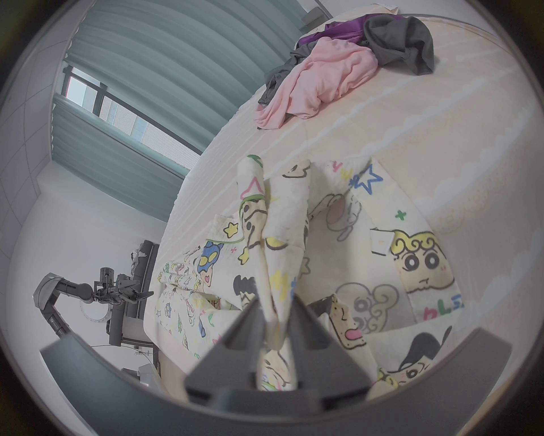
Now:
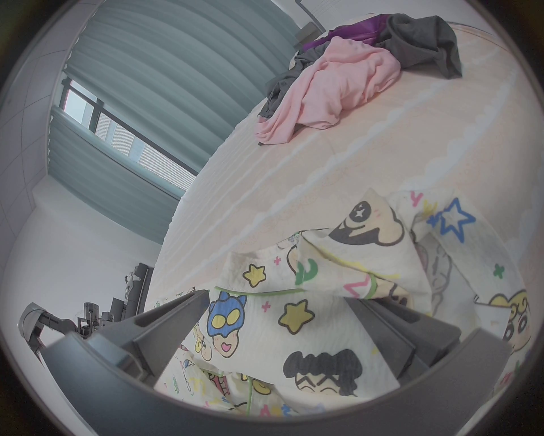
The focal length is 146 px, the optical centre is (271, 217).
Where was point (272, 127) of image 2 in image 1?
[268, 115]
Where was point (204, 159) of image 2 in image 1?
[207, 138]
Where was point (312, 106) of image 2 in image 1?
[296, 100]
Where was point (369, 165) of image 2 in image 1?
[326, 148]
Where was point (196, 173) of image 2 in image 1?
[200, 151]
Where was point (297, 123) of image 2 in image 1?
[286, 113]
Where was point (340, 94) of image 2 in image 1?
[317, 92]
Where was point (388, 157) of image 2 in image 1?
[340, 141]
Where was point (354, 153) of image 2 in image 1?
[319, 138]
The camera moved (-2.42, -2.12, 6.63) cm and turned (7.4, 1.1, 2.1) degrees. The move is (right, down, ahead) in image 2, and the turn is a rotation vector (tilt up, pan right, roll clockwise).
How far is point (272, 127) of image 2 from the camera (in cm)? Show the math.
Match in image 1: (268, 115)
Lens distortion: too large to triangulate
Depth by eye ≈ 24.8 cm
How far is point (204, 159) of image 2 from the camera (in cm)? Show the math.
Match in image 1: (207, 138)
Lens distortion: too large to triangulate
Depth by eye ≈ 148.0 cm
